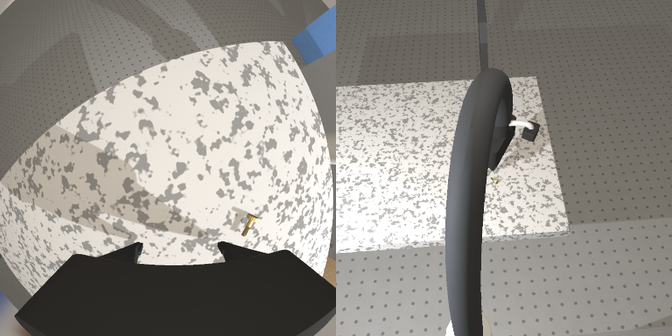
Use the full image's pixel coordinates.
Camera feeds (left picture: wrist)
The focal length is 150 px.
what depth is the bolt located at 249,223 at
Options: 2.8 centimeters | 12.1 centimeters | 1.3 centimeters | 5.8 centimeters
12.1 centimeters
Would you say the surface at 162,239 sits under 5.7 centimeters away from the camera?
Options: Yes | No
No
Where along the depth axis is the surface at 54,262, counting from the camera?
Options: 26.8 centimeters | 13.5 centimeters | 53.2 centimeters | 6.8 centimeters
13.5 centimeters
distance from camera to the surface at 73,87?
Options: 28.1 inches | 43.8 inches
28.1 inches
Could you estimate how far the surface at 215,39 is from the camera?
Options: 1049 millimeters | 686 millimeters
686 millimeters
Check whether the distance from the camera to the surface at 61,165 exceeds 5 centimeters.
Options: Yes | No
Yes
